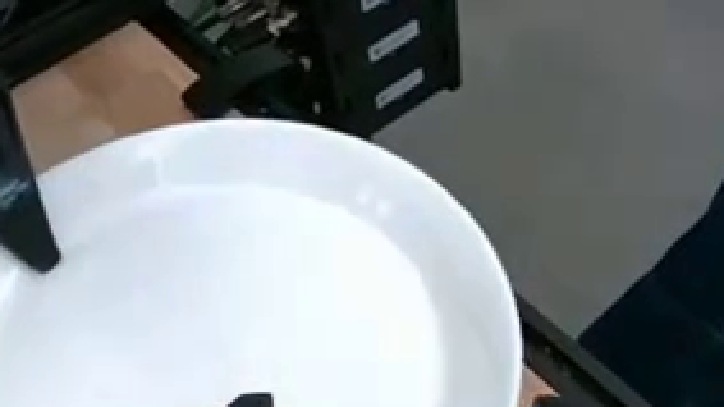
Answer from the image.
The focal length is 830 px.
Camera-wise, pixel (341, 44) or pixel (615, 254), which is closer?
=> Pixel (341, 44)
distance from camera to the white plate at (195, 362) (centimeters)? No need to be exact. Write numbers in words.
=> Thirty-one centimetres
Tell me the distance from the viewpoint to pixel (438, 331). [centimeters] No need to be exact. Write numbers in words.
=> Thirty centimetres
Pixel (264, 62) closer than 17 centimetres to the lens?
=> No
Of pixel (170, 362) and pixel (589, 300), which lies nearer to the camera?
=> Pixel (170, 362)
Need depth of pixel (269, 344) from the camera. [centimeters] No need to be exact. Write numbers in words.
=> Thirty-one centimetres
